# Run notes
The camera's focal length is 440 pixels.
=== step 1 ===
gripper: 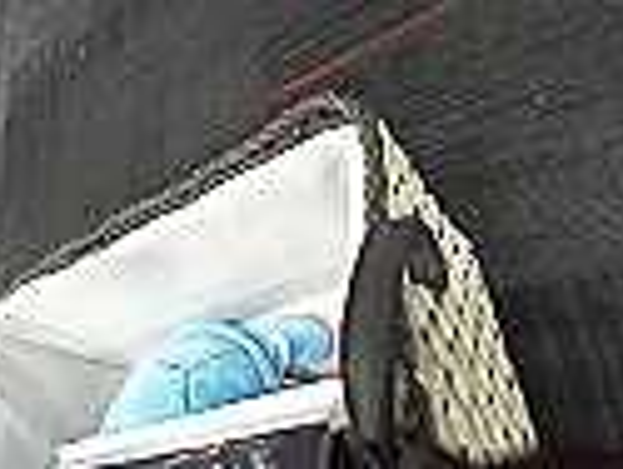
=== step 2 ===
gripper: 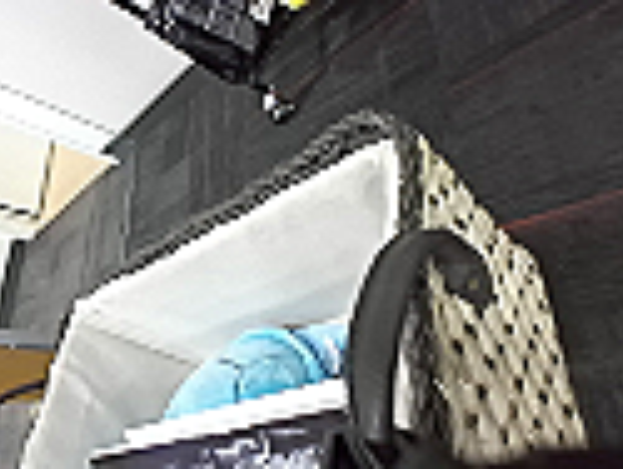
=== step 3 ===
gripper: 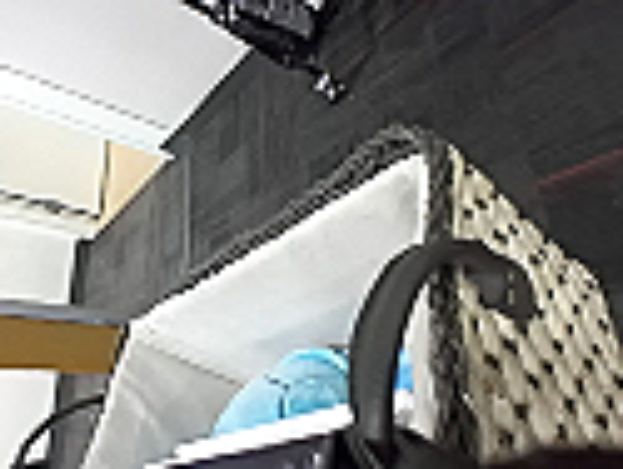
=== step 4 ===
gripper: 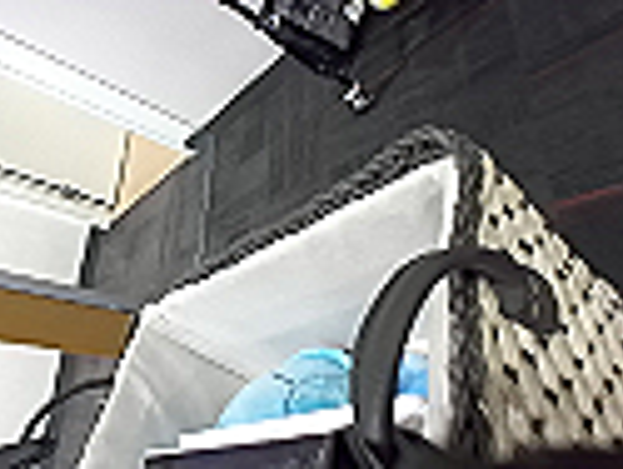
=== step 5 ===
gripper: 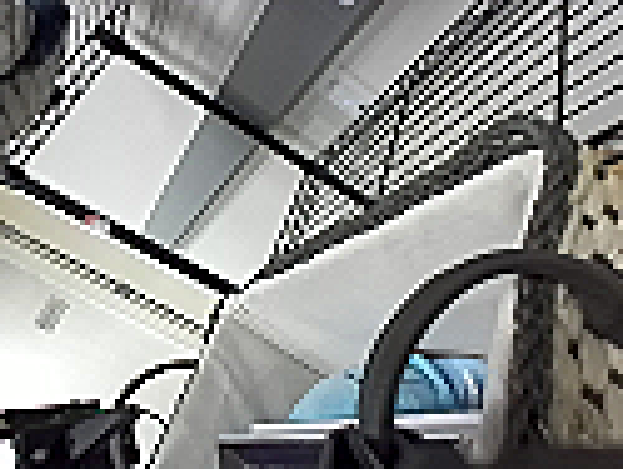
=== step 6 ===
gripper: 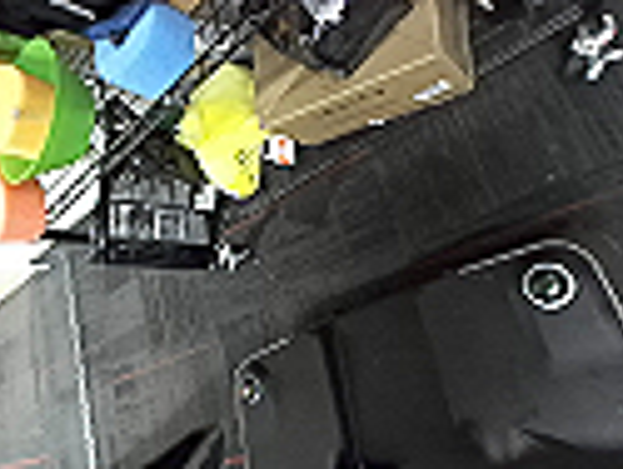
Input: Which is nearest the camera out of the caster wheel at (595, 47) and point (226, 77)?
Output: the caster wheel at (595, 47)
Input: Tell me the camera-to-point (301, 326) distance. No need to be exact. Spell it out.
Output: one hundred eleven centimetres
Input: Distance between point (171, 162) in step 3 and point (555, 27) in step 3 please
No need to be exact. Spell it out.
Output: one hundred ninety-two centimetres
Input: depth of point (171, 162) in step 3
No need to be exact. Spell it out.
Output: two hundred thirty-five centimetres
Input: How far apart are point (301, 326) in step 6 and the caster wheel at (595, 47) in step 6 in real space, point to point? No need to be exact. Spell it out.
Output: eighty-two centimetres
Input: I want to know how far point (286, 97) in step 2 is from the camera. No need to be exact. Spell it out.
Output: one hundred thirty-one centimetres
